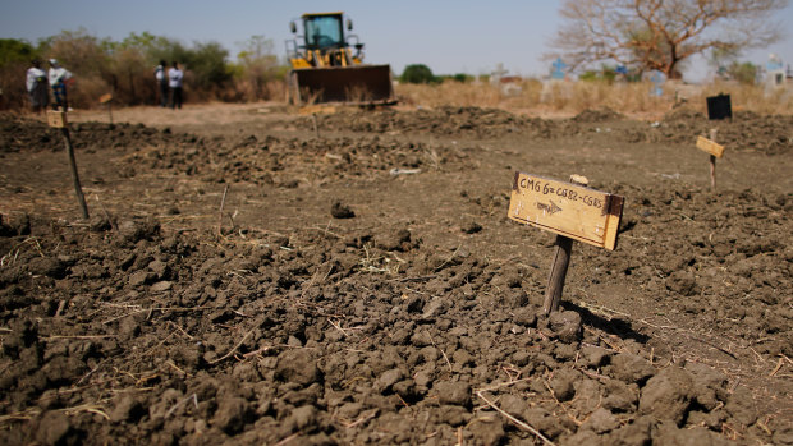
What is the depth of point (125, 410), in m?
2.23
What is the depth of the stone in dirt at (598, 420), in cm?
234.0
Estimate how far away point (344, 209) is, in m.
5.49
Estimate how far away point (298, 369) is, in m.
2.55
